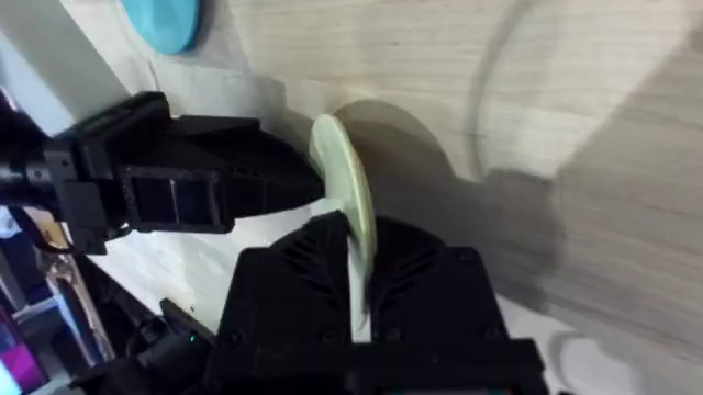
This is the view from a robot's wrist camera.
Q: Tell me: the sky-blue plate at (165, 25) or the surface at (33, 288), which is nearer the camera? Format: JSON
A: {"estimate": "sky-blue plate at (165, 25)"}
